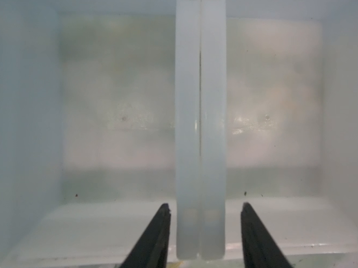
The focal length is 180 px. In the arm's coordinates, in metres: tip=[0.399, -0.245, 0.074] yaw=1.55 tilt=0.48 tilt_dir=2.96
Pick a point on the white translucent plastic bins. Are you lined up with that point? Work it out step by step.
White translucent plastic bins: pixel (200, 99)
Where the gripper would land: (202, 213)
Gap right in the picture ≈ -0.002 m
Gap up in the picture ≈ 0.055 m
Picture right, in the arm's axes = (cos(yaw), sin(yaw)) = (cos(1.55), sin(1.55)) = (0.021, 1.000)
Picture up, in the arm's axes = (-sin(yaw), cos(yaw)) = (-1.000, 0.021)
Move = gap right × picture right + gap up × picture up = -0.002 × (0.021, 1.000) + 0.055 × (-1.000, 0.021) = (-0.055, -0.001) m
New position = tip + move = (0.399, -0.245) + (-0.055, -0.001) = (0.344, -0.246) m
Distance to move = √((-0.055)² + (-0.001)²) = 0.055 m
Lined up (within 0.02 m)? 0.055 ≥ 0.02, so no
